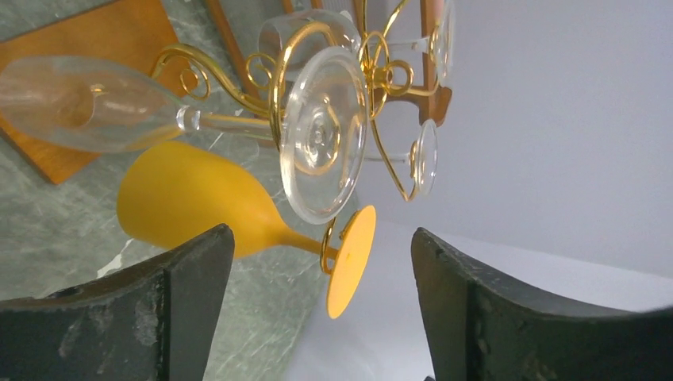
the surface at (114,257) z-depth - 41 centimeters
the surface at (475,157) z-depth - 82 centimeters
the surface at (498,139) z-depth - 76 centimeters
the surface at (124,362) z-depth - 7 centimeters
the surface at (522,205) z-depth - 87 centimeters
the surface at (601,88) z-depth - 60 centimeters
